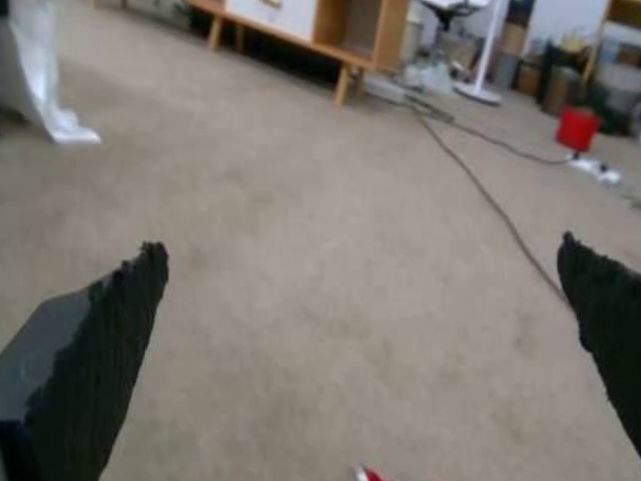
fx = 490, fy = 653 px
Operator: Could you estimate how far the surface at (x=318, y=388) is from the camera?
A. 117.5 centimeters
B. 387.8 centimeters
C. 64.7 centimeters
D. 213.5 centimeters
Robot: C
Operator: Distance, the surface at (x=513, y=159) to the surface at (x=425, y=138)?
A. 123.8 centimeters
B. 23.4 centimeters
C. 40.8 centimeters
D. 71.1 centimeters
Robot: C
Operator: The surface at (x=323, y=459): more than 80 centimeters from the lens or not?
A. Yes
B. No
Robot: B
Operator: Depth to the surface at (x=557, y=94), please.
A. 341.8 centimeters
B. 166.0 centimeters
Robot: A
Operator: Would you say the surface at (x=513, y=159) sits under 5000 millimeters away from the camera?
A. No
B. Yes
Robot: B
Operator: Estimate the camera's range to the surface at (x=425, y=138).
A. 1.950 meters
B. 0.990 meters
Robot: A
